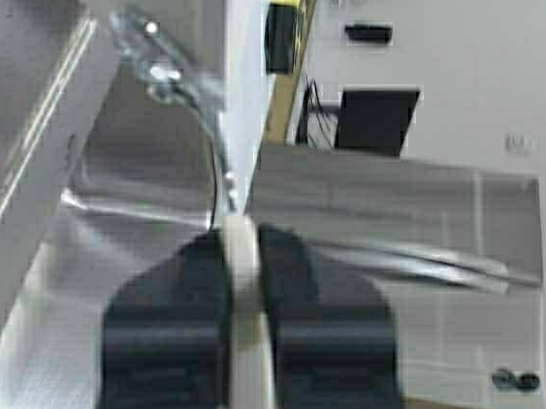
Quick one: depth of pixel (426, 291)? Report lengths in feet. 7.0 ft
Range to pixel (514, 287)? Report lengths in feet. 7.0 ft
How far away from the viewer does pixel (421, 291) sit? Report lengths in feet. 7.0 ft
